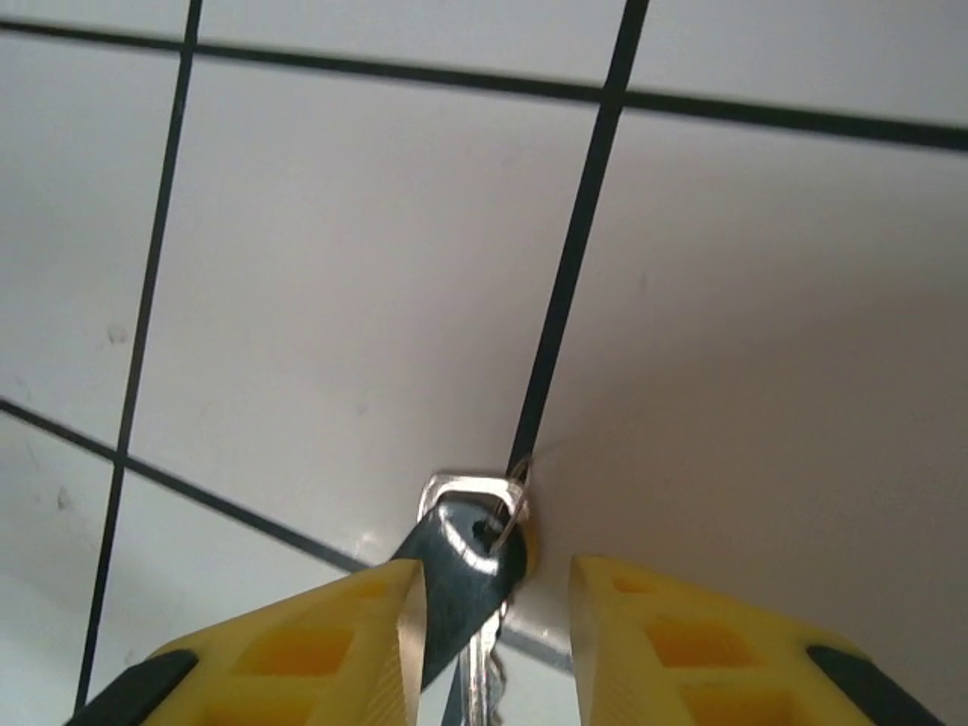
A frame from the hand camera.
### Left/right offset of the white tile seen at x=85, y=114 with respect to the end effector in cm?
left: 10.3

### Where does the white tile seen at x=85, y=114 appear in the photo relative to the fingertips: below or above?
Above.

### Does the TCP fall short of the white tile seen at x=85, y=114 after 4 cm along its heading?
Yes.

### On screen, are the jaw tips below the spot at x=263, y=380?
Yes.

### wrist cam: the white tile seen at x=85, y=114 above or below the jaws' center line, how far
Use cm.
up: 6.3

